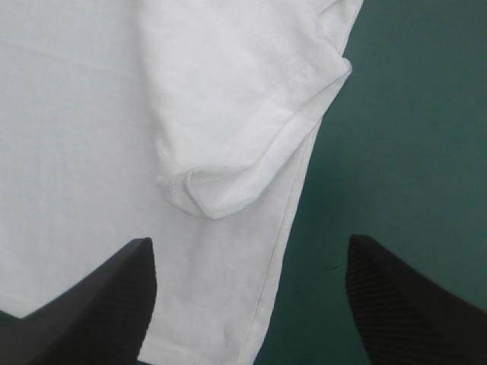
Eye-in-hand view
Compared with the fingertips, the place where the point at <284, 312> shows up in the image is lower.
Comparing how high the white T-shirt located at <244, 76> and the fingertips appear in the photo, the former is higher.
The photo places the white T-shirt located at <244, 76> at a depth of 0.27 m.
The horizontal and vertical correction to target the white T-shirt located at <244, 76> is 0.00 m left and 0.04 m up.
